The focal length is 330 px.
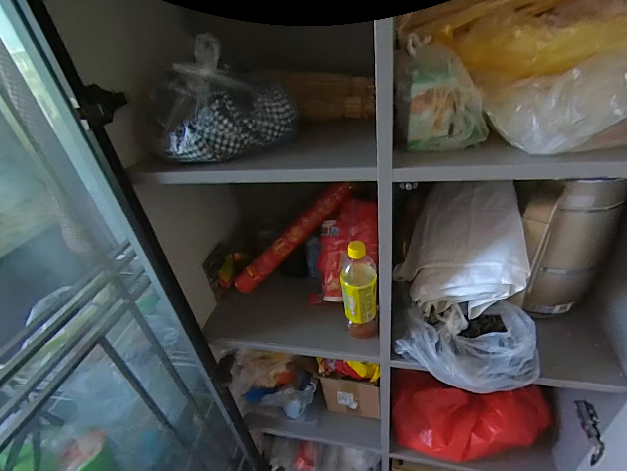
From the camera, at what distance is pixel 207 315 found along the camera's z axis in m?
0.81

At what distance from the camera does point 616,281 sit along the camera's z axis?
57.7 centimetres

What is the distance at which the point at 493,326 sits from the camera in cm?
64.9

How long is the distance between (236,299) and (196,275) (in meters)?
0.12

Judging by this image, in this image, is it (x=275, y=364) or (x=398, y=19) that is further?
(x=275, y=364)

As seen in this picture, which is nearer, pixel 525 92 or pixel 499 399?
pixel 525 92

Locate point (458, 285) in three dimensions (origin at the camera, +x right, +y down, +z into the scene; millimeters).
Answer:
(229, 79, 526)

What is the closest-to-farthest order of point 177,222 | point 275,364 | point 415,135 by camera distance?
1. point 415,135
2. point 177,222
3. point 275,364

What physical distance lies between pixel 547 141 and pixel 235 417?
3.232ft

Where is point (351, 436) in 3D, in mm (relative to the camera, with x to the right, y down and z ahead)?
(121, 645, 1068)

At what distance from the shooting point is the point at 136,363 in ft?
3.67

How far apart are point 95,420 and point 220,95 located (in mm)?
1115

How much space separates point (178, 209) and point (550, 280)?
30.93 inches

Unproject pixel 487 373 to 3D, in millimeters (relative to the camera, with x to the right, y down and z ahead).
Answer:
(288, 229, 551)

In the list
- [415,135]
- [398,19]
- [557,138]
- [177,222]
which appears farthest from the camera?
[177,222]

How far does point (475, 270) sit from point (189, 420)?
1.32 meters

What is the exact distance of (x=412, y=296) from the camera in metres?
0.62

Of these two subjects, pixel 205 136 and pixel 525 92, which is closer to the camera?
pixel 525 92

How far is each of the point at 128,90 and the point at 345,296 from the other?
0.51 m

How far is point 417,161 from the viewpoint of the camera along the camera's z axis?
469 mm

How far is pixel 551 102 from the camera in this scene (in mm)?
366

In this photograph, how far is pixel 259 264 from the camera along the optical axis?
0.81m

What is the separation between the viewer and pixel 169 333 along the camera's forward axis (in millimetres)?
1185
